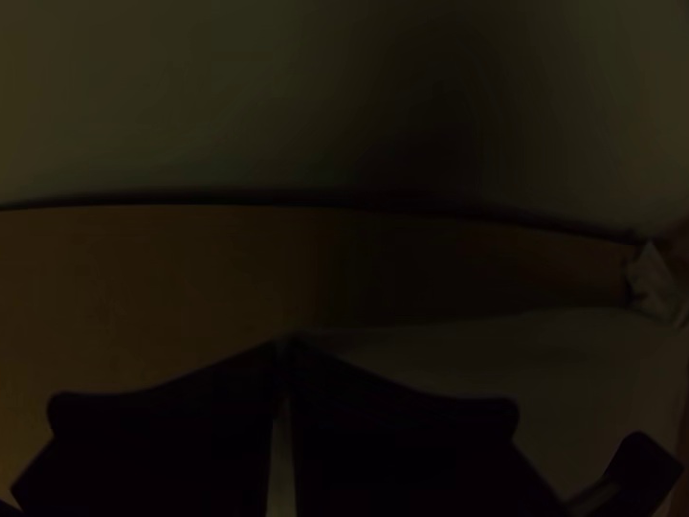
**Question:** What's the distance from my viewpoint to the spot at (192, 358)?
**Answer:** 16.8 centimetres.

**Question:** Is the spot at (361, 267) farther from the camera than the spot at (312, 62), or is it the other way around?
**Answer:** The spot at (361, 267).

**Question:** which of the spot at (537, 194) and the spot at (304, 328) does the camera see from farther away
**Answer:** The spot at (537, 194).

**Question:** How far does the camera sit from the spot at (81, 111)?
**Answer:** 13.2 centimetres.

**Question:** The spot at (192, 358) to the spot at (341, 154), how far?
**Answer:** 15.9 centimetres.

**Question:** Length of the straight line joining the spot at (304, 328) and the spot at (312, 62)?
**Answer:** 14.7 centimetres.

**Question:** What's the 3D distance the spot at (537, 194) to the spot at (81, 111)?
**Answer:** 37.3 centimetres.

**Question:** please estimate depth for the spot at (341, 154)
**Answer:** 21.4 centimetres.

